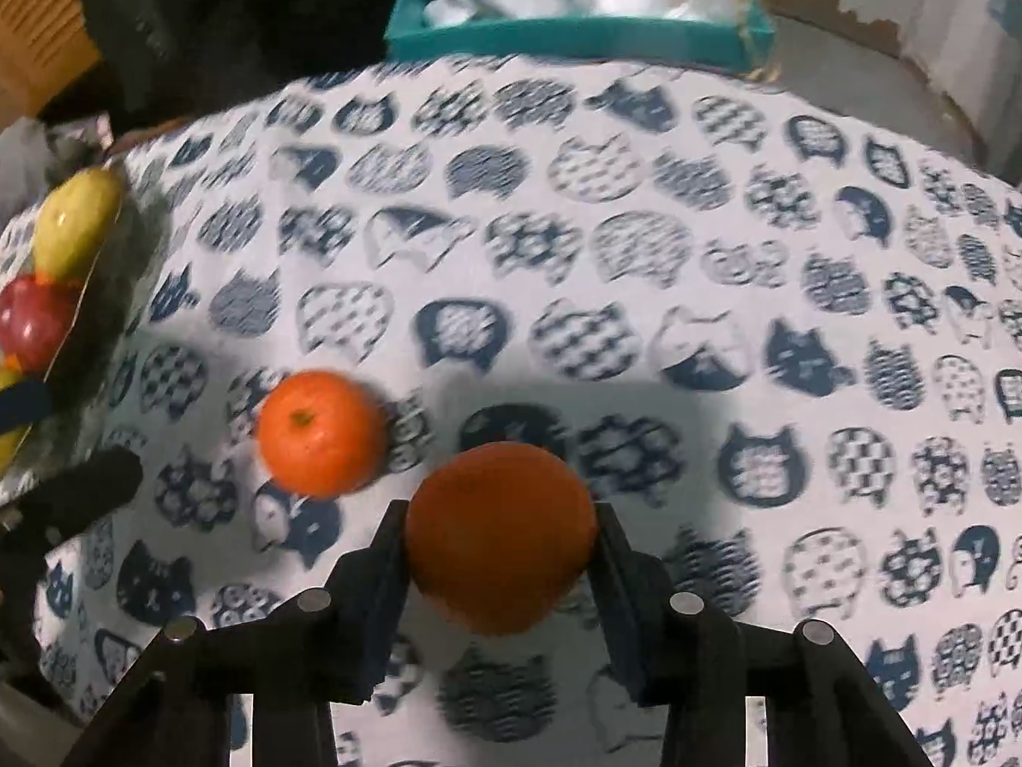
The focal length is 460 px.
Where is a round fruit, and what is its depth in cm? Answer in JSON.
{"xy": [503, 525], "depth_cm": 9.2}
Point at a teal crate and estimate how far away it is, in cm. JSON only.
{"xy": [652, 39], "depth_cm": 28.4}
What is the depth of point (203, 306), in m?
0.185
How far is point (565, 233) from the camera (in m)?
0.192
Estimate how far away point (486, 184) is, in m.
0.203
